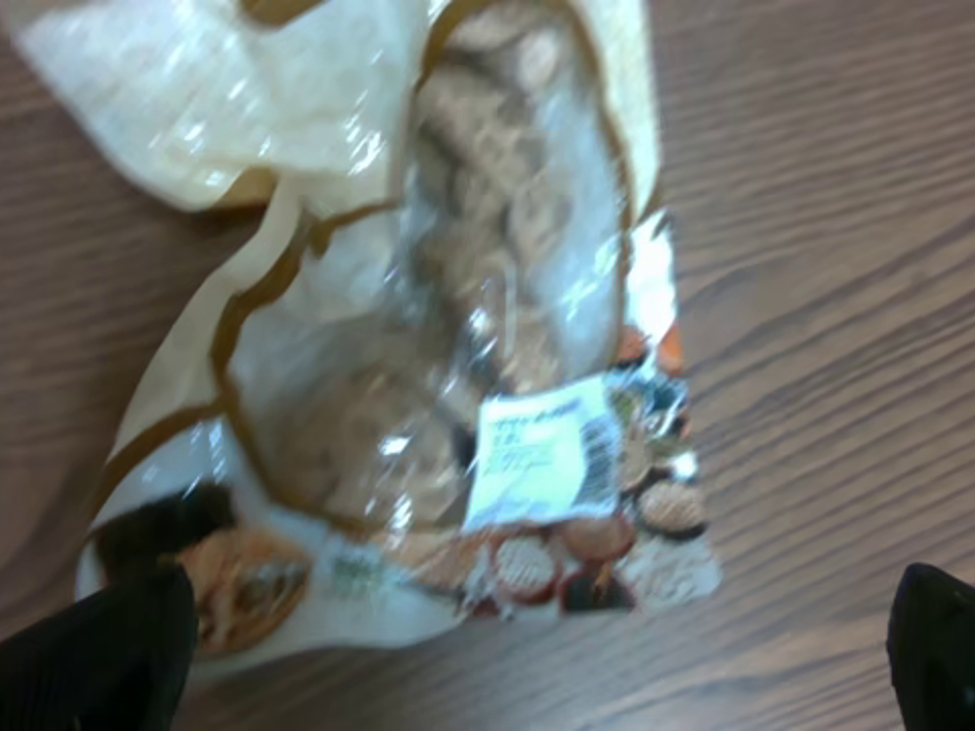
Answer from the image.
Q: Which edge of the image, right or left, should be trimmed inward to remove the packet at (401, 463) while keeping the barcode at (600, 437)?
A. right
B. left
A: B
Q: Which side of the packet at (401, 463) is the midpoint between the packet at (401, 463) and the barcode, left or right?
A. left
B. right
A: B
